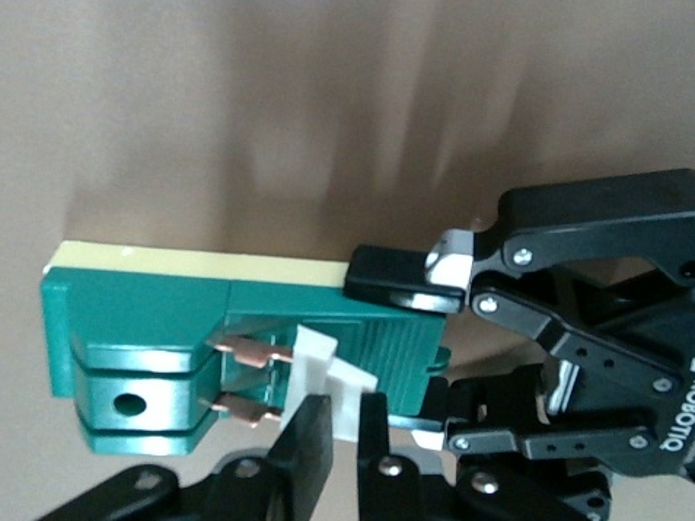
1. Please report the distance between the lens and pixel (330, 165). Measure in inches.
6.8 in.
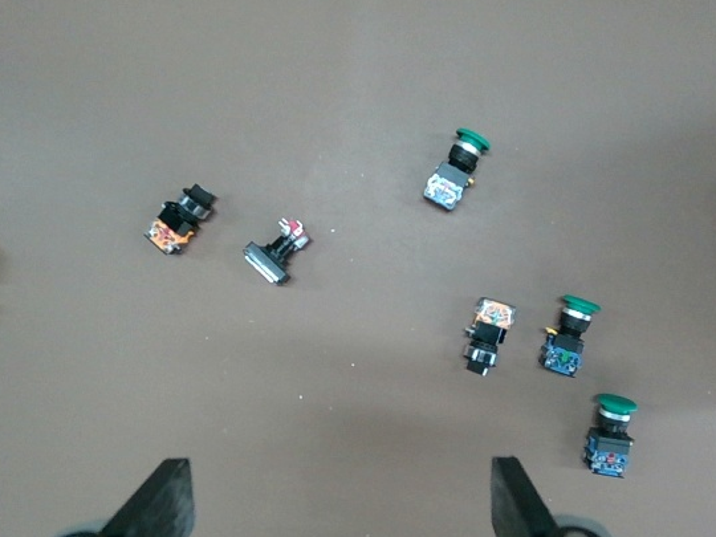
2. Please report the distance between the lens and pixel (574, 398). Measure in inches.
20.6 in.
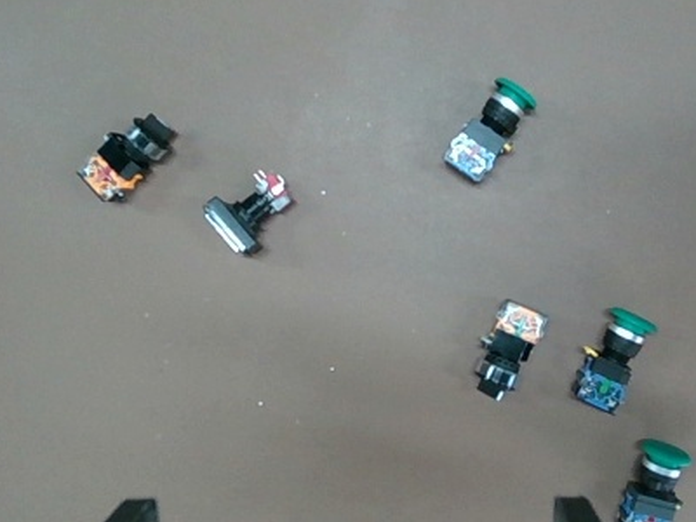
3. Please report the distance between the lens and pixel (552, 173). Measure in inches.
20.7 in.
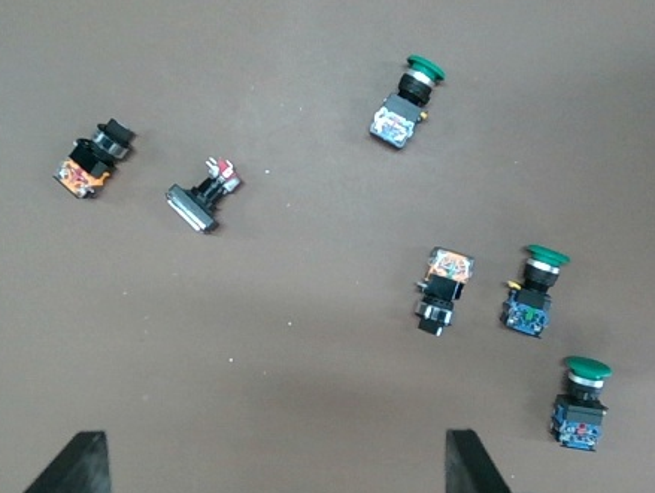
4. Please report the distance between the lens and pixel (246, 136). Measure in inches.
21.2 in.
